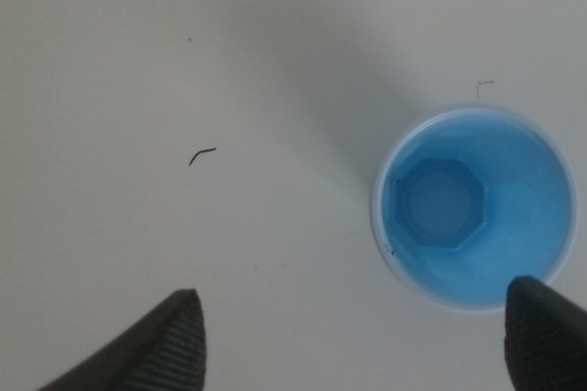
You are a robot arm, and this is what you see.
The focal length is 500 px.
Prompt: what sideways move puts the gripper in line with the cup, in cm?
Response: Right by 6.1 cm.

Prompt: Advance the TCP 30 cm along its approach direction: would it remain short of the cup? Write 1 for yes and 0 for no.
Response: 0

